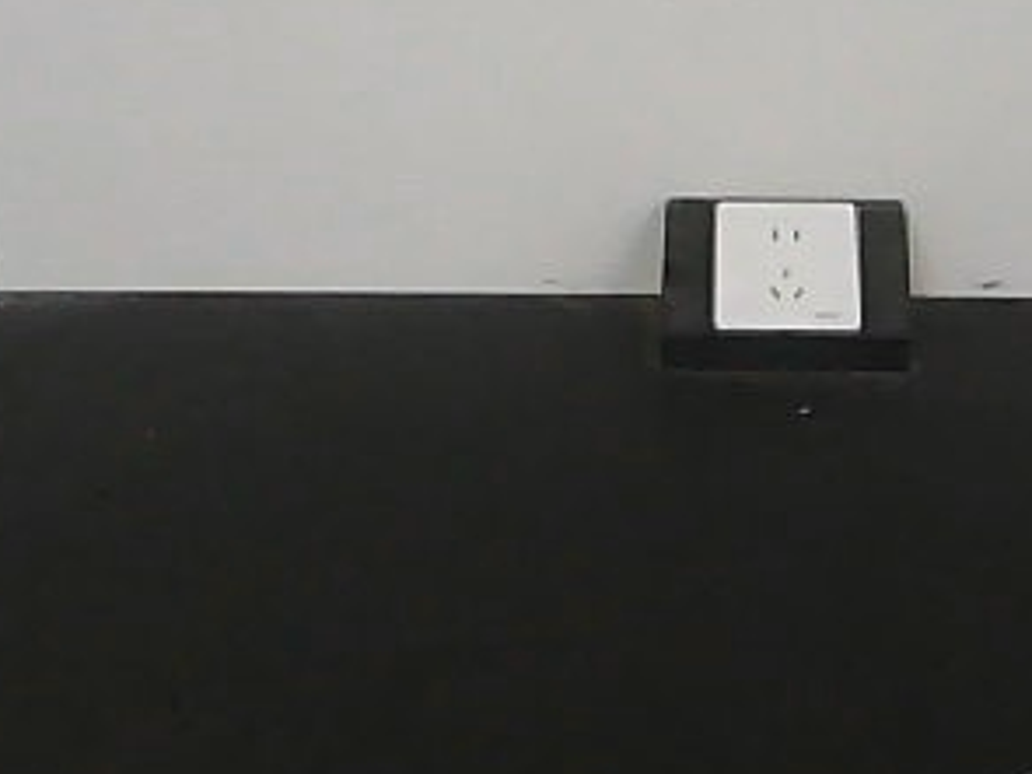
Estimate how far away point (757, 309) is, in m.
0.996
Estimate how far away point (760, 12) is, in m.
1.003
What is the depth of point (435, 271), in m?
1.077
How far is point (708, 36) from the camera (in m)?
1.014
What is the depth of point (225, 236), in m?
1.067
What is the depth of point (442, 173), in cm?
104.7
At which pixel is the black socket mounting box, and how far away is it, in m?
(886, 341), 0.992 m
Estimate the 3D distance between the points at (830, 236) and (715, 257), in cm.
7.0
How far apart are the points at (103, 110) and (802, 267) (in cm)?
43.1
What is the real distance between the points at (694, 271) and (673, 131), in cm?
8.9
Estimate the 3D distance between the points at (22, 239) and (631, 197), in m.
0.385
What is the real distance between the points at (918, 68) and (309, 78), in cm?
36.1
